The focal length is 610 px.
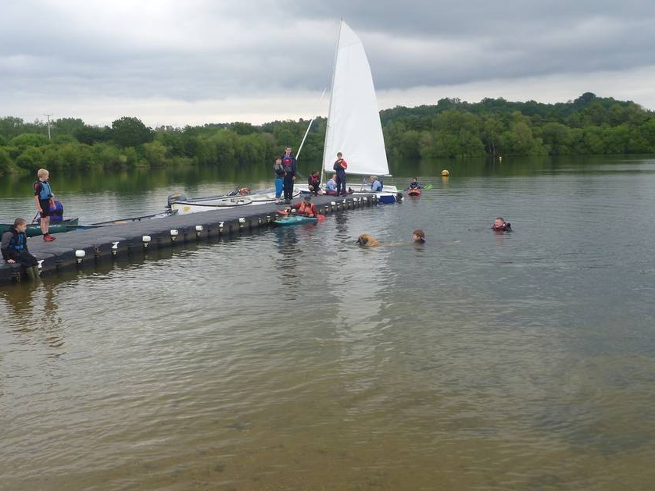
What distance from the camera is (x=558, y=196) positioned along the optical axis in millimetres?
37025

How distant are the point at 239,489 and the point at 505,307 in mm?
7748

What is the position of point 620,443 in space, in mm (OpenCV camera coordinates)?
(3225, 2186, 6671)

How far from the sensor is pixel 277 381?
338 inches

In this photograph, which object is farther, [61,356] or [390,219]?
[390,219]

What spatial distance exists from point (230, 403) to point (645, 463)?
483cm

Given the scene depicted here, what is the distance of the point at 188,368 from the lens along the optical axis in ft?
29.8

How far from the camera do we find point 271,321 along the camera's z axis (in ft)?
37.9

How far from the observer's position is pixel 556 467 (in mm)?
6188

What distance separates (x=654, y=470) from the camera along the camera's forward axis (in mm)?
6138

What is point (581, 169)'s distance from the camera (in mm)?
68351

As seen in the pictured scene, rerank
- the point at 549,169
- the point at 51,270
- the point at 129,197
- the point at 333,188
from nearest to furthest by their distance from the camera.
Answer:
the point at 51,270, the point at 333,188, the point at 129,197, the point at 549,169

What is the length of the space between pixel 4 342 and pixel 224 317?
148 inches

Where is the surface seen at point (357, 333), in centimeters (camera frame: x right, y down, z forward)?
(53, 154, 1069)

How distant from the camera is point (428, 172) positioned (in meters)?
72.8

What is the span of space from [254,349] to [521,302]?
5.89 m

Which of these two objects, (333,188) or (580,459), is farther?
(333,188)

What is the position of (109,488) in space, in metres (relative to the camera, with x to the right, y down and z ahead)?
(-2.10, 2.35, 6.02)

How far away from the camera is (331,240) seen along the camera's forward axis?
70.8ft

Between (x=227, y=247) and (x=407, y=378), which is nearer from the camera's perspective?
(x=407, y=378)

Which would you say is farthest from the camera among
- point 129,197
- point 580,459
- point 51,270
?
point 129,197

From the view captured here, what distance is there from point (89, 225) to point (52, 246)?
16.4ft

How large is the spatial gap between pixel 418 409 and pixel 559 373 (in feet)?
7.98
